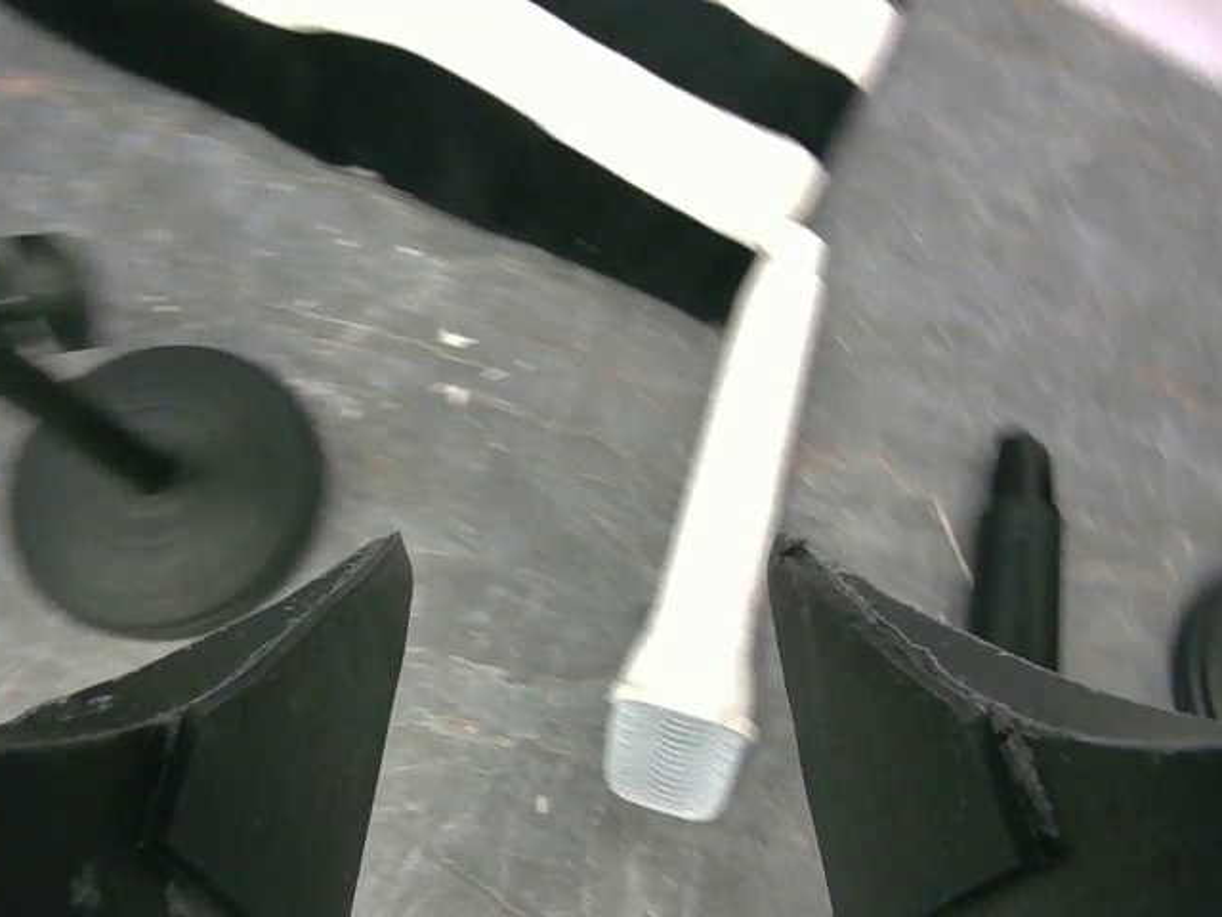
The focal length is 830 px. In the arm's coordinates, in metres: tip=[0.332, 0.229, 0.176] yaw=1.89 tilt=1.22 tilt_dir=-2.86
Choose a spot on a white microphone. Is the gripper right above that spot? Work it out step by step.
White microphone: at (682, 730)
Going straight down, the gripper lands at: (553, 652)
Gap right in the image ≈ 0.039 m
Gap up in the image ≈ -0.029 m
Image right, in the arm's axes = (cos(yaw), sin(yaw)) = (cos(1.89), sin(1.89)) = (-0.314, 0.949)
Image up, in the arm's axes = (-sin(yaw), cos(yaw)) = (-0.949, -0.314)
Move = gap right × image right + gap up × image up = 0.039 × (-0.314, 0.949) + (-0.029) × (-0.949, -0.314) = (0.015, 0.046) m
Target = tip + move = (0.332, 0.229) + (0.015, 0.046) = (0.347, 0.275) m
Distance to move = √(0.015² + 0.046²) = 0.048 m
Lined up (within 0.02 m)? 0.048 ≥ 0.02, so no
